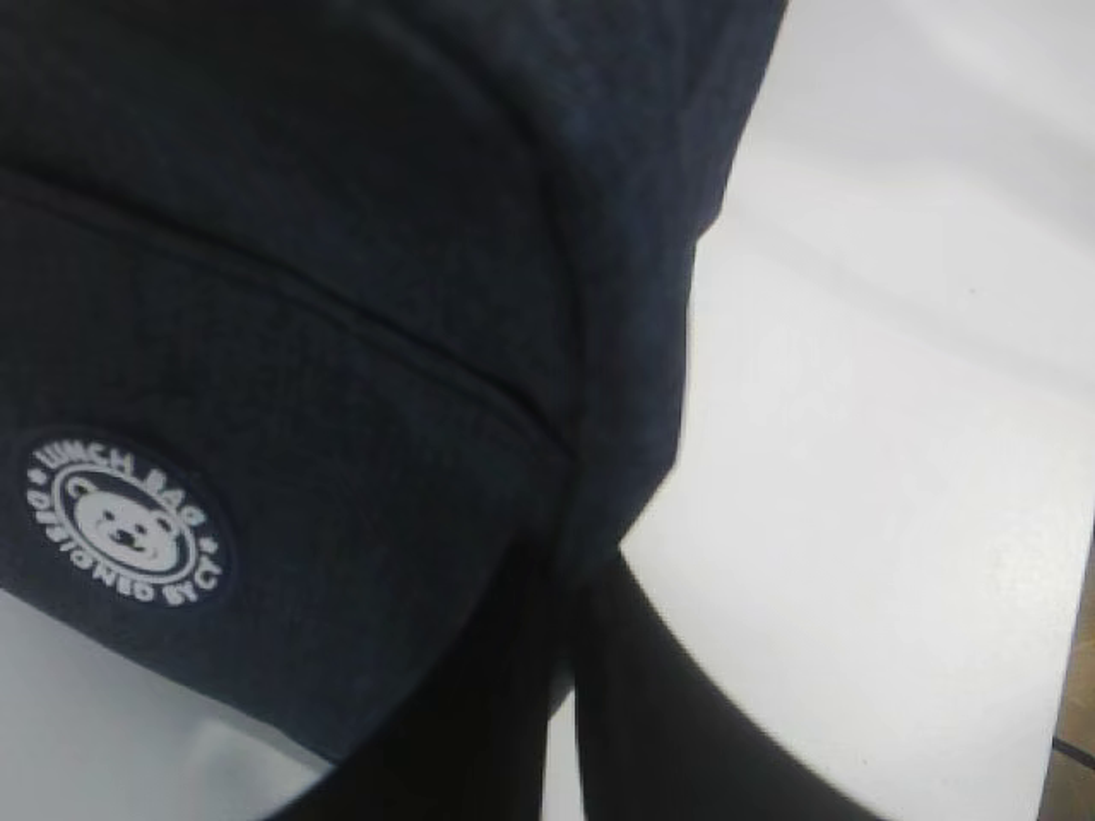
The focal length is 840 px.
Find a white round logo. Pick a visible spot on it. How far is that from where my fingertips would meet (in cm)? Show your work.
Where the fingertips would meet: at (567, 631), depth ≈ 12.0 cm
White round logo: at (130, 525), depth ≈ 12.3 cm
Forward = object depth - fingertip depth = 12.3 - 12.0 = 0.3 cm
Right of the fingertips ≈ -6.3 cm
Down from the fingertips ≈ -1.5 cm
Straight-line distance = √(forward² + right² + down²) = √(0.3² + (-6.3)² + (-1.5)²) = 6.5 cm
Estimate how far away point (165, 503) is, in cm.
11.9
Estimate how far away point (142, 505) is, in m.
0.120
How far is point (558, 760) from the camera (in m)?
0.170
